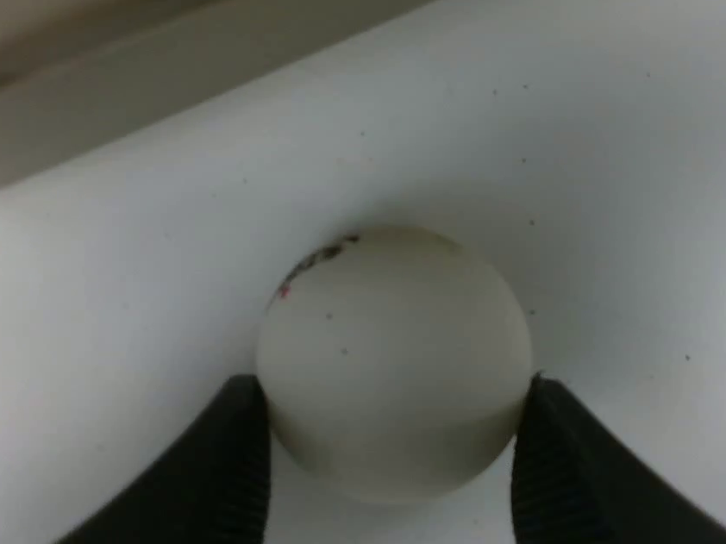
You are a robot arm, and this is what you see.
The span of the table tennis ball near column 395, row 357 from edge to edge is 4 cm.
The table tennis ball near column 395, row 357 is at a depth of 10 cm.
